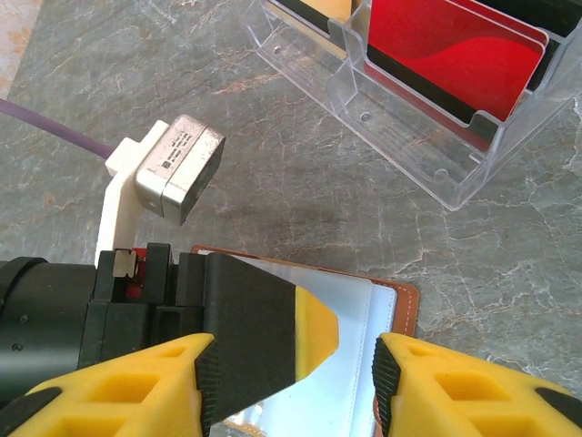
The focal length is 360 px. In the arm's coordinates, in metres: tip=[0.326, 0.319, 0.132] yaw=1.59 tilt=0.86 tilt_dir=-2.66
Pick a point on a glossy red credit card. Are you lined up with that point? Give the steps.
Glossy red credit card: pixel (446, 55)
Spot straight below the gripper: (392, 335)
Offset right in the picture: about 0.045 m
Offset up in the picture: about 0.120 m
Picture right, in the arm's axes = (cos(yaw), sin(yaw)) = (cos(1.59), sin(1.59)) = (-0.019, 1.000)
Picture up, in the arm's axes = (-sin(yaw), cos(yaw)) = (-1.000, -0.019)
Move = offset right * picture right + offset up * picture up = 0.045 * (-0.019, 1.000) + 0.120 * (-1.000, -0.019) = (-0.121, 0.043) m
Goal = tip + move = (0.326, 0.319) + (-0.121, 0.043) = (0.205, 0.362) m
Distance to move = sqrt((-0.121)^2 + 0.043^2) = 0.128 m
Lined up (within 0.02 m)? 0.128 >= 0.02, so no
